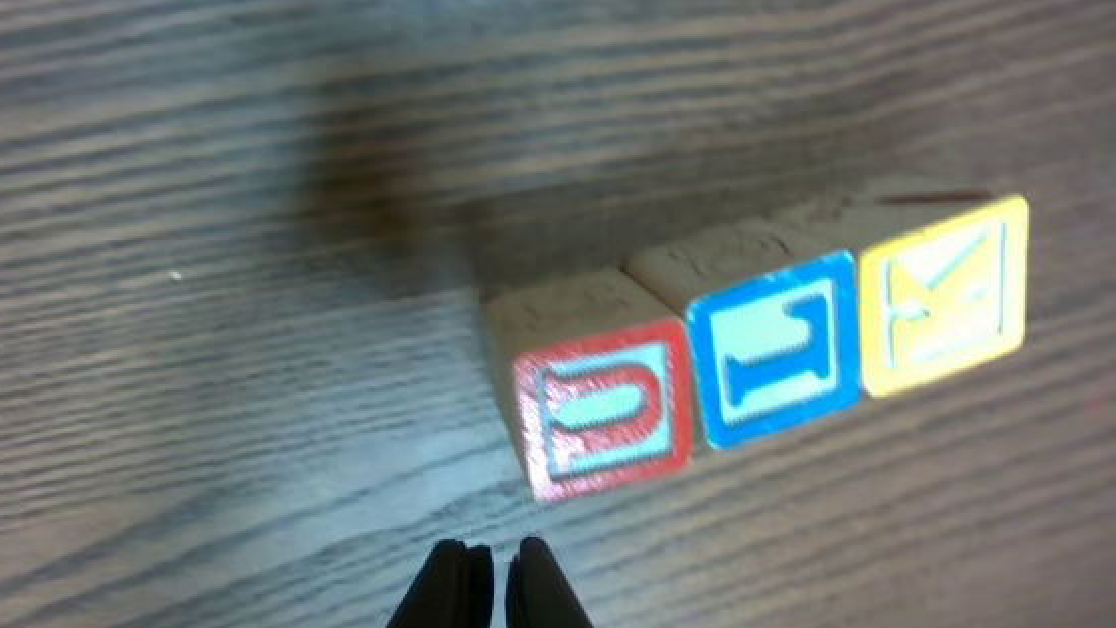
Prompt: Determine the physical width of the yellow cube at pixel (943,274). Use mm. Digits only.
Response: 31

